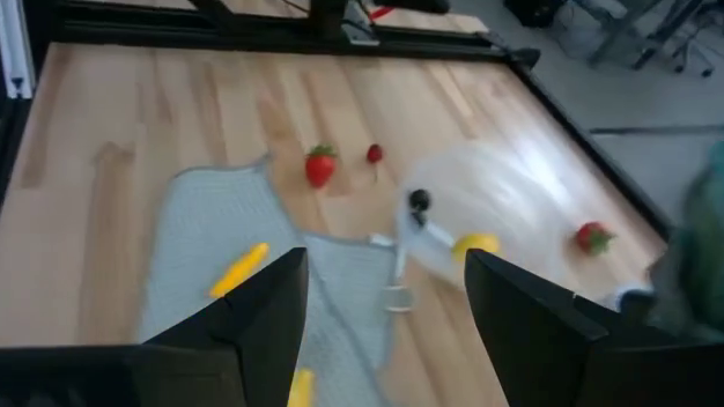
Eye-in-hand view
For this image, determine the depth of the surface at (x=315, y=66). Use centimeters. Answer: 56.4 centimeters
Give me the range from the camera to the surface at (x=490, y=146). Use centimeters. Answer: 54.4 centimeters
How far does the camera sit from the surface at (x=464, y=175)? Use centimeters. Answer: 48.7 centimeters
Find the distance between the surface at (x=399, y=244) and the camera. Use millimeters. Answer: 386 millimeters
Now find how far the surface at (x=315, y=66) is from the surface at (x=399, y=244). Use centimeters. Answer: 32.4 centimeters
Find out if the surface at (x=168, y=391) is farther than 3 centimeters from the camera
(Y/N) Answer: Y
